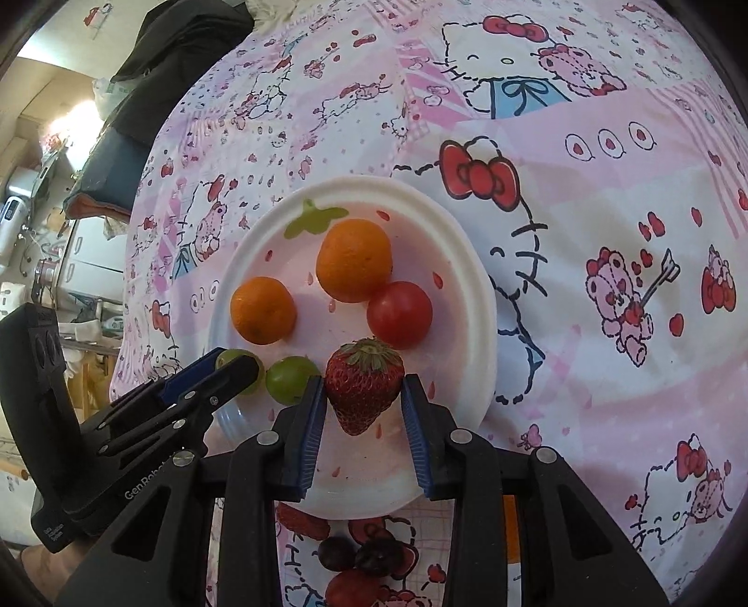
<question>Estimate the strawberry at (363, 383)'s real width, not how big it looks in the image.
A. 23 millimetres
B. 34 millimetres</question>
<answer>B</answer>
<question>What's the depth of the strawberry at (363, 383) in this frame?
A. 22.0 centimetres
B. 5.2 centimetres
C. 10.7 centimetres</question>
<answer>C</answer>
